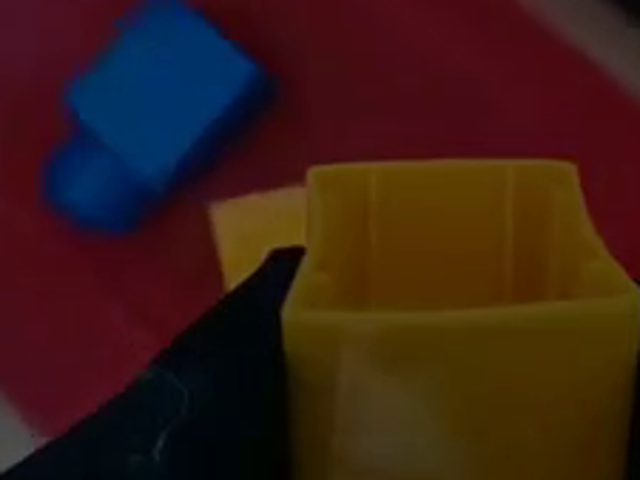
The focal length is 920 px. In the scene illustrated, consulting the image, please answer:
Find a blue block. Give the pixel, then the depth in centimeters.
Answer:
(155, 106), 21.1 centimeters

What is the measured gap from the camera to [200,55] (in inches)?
8.21

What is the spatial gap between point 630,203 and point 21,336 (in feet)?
0.53

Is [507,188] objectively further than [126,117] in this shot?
No

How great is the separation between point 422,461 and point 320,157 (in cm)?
16.4

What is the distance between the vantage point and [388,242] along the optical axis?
0.10 meters

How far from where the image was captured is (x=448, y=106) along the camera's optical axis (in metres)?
0.23

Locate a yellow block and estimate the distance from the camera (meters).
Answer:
[459,364], 0.078 meters

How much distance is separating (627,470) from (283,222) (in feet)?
0.42

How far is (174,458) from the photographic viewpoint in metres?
0.06

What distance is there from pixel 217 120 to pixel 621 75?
10.3 centimetres

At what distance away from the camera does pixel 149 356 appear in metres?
0.25

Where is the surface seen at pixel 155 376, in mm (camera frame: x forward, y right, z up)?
(76, -13, -11)

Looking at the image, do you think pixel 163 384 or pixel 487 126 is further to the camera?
pixel 487 126

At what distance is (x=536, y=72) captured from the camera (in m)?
0.23

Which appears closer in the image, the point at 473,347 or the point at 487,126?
the point at 473,347

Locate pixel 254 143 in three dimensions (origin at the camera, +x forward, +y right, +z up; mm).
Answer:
(241, -17, 26)

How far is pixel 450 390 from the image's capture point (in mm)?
79

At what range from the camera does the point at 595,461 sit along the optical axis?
8.1cm
